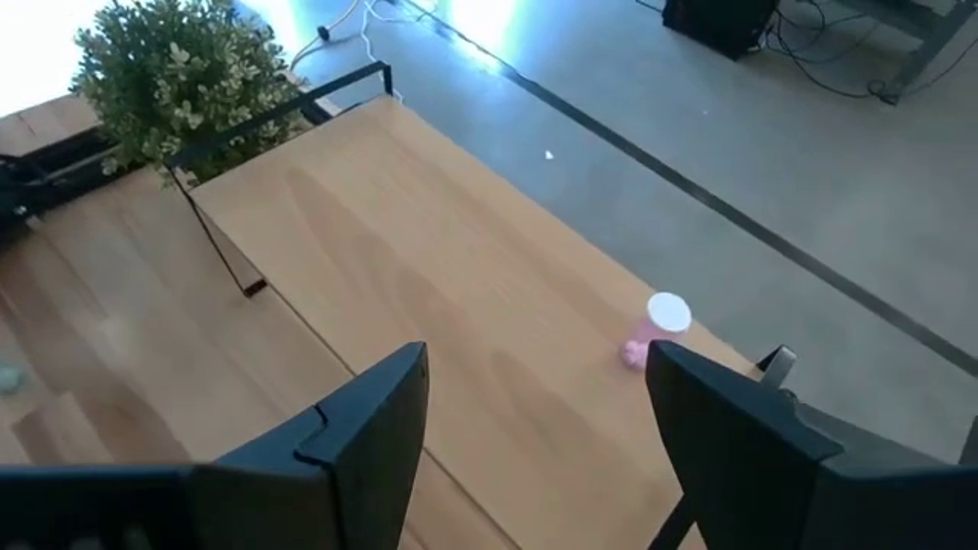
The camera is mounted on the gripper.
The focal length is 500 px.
[request] Starting at the pink bottle near column 667, row 320 and applying the offset to the potted plant near column 181, row 67 twice, on which side of the potted plant near column 181, row 67 do you land, left or right?
[reply] left
[request] Which direction, left or right, would a camera pan that heads away from the potted plant near column 181, row 67?
[reply] right
[request] If I flick the pink bottle near column 667, row 320 sideways toward whichever left-or-right border of the image is farthest, does it go left or right?
[reply] left
